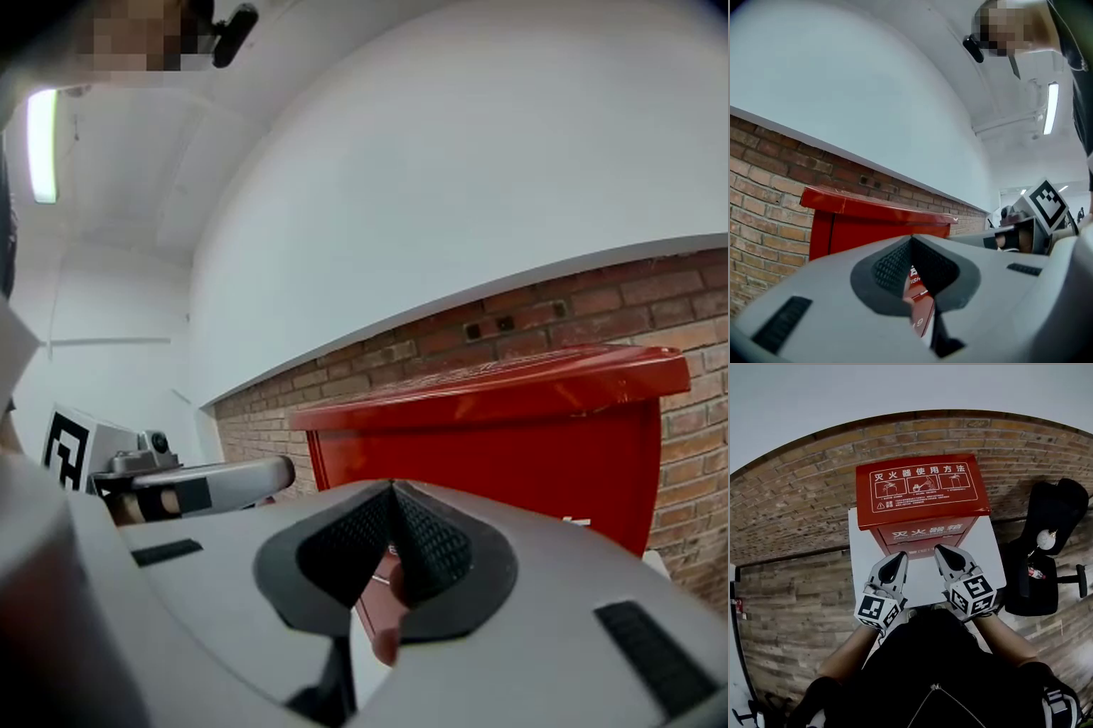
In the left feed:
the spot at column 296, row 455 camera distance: 95.4 centimeters.
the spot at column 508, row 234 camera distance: 27.6 centimeters.
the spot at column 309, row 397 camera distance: 85.7 centimeters.
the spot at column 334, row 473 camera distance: 22.2 centimeters.
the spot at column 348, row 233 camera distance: 50.4 centimeters.
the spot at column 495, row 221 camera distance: 28.7 centimeters.
